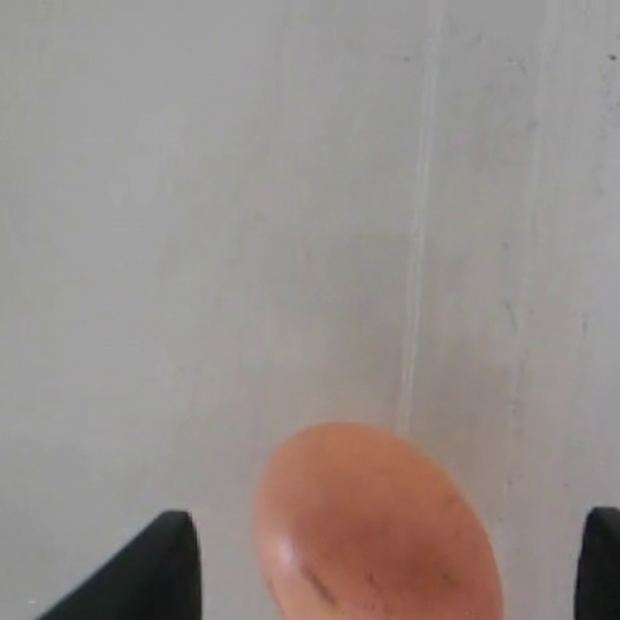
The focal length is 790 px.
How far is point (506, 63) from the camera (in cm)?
18.0
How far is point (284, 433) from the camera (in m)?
0.18
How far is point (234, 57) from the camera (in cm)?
17.6
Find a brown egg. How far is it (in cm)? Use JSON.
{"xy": [375, 552], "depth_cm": 14.2}
